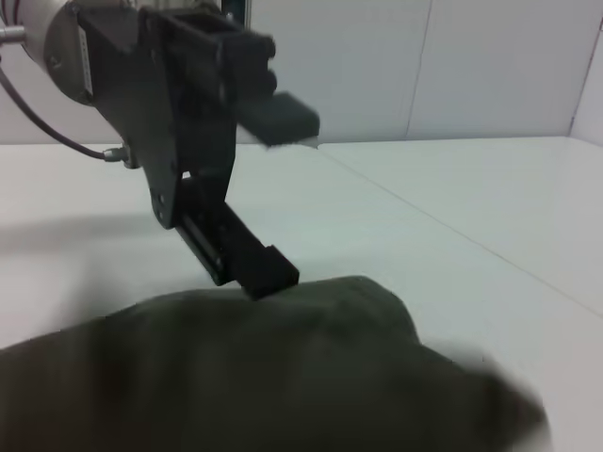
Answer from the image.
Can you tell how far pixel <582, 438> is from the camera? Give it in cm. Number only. 32.9
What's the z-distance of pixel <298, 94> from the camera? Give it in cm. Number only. 87.7
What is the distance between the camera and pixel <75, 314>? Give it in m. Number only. 0.399
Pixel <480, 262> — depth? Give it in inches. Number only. 21.6
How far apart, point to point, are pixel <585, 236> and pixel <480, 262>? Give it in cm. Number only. 17.5
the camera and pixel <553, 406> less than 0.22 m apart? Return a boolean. false
